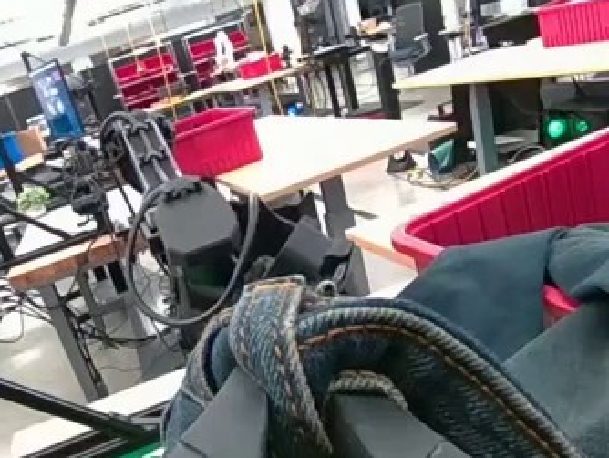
TCP correction for the jeans at (283,343): Left 0.1 cm; up 1.7 cm.
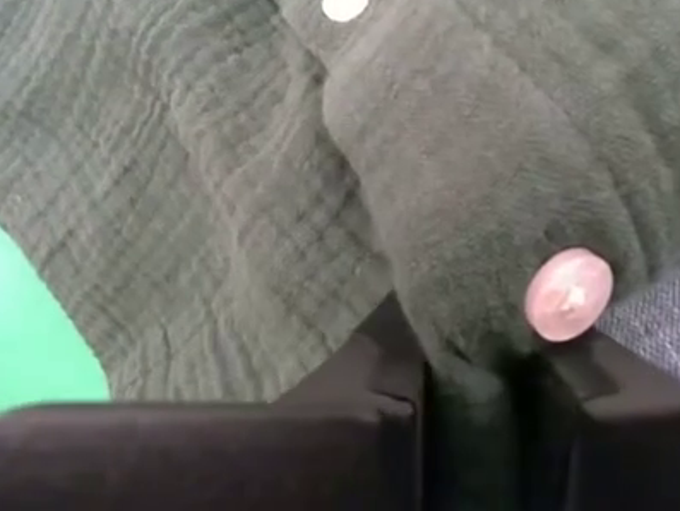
TCP correction for the button at (571,288): Right 1.1 cm; up 2.0 cm.
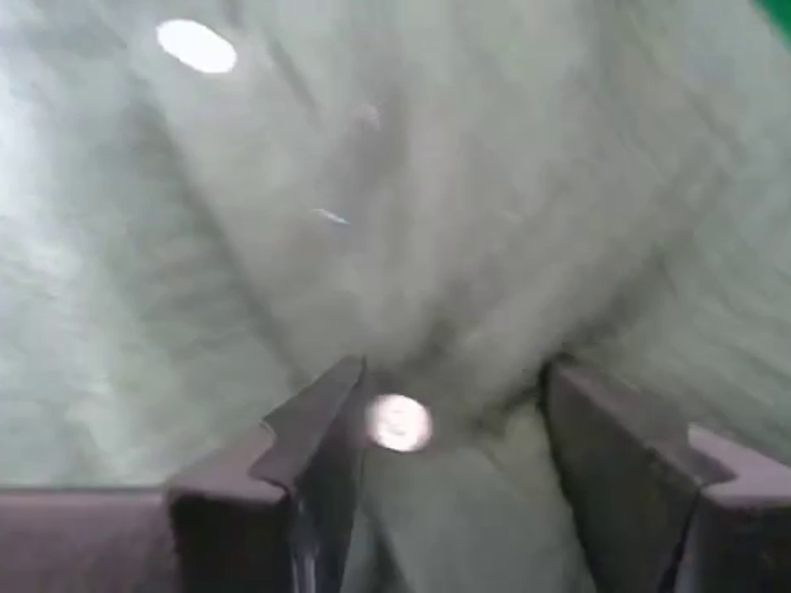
TCP correction for the pale button at (402,422): Left 1.1 cm; down 0.5 cm.
